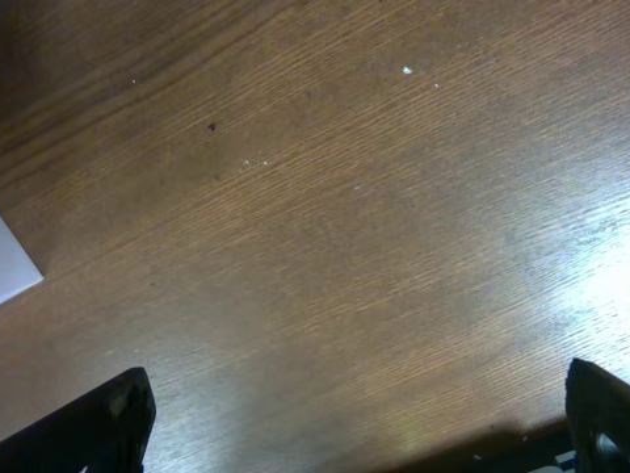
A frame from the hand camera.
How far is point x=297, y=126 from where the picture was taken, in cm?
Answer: Approx. 26cm
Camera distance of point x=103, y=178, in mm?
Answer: Approx. 285mm
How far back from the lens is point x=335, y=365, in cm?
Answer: Approx. 29cm
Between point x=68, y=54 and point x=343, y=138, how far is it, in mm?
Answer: Approx. 176mm
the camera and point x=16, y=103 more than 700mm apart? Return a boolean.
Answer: False
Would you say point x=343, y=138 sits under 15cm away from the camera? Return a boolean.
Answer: False
